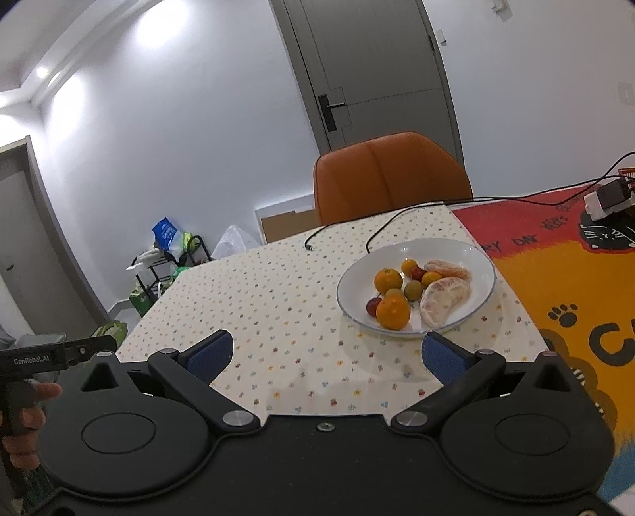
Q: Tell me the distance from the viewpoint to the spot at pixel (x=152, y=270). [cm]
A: approx. 208.1 centimeters
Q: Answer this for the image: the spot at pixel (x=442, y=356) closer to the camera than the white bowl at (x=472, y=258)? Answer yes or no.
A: yes
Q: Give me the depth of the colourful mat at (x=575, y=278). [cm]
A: approx. 29.6 centimeters
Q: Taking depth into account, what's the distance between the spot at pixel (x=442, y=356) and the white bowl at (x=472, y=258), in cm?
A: approx. 29.9 centimeters
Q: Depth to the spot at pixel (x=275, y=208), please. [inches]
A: approx. 72.1 inches
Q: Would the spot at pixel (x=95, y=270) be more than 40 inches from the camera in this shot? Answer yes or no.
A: yes
